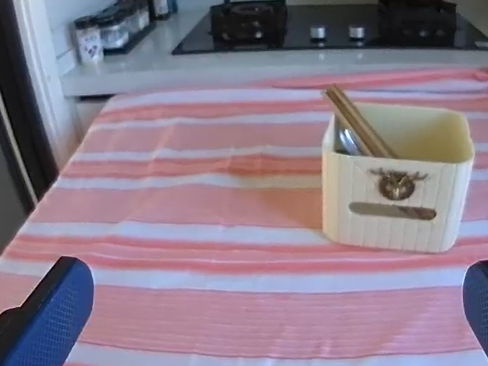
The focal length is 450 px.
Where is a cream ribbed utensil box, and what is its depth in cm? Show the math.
Position in the image: (405, 203)
Opposite edges: (322, 171), (468, 183)
Size in the image = sqrt((468 - 322)^2 + (183 - 171)^2) = 146 px
Actual size: about 15.5 cm
Depth = focal length * actual size / size in the image = 450 * 15.5 / 146 = 47.8 cm
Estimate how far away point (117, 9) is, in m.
1.030
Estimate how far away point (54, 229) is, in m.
0.541
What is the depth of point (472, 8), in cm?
126.0
